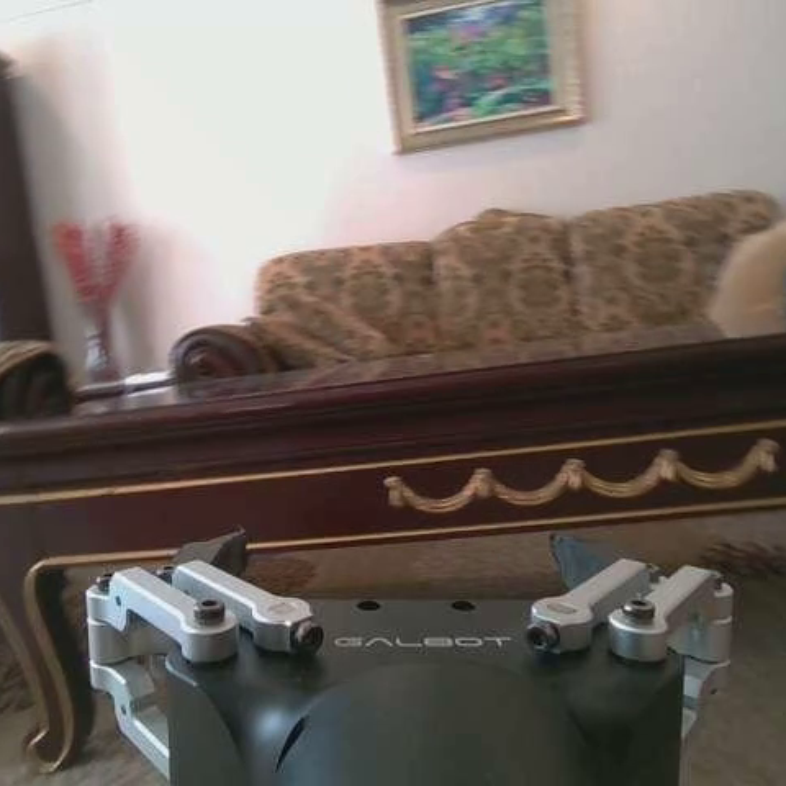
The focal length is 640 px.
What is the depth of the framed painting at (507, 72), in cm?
265.3
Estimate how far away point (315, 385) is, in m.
0.777
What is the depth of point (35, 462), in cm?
84.7
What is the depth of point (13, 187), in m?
2.924
